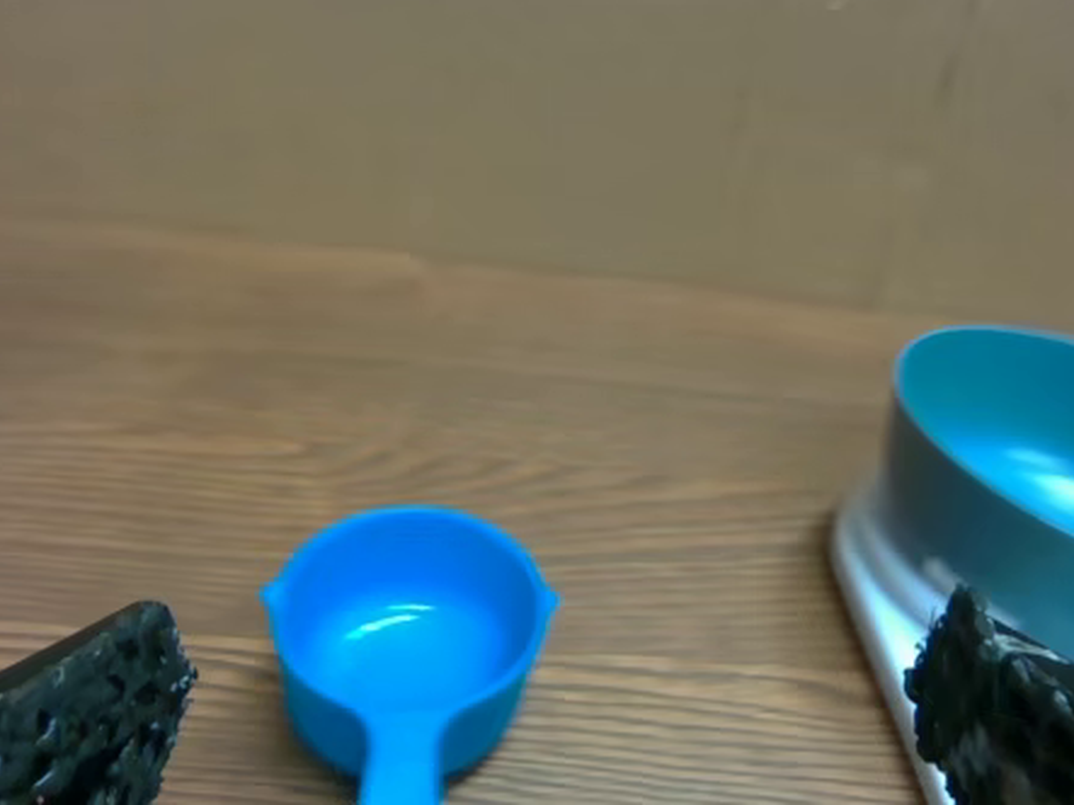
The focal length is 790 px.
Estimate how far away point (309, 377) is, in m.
0.442
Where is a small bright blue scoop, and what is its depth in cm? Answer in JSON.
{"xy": [410, 602], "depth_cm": 29.7}
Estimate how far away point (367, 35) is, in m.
0.535
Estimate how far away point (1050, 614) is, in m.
0.264
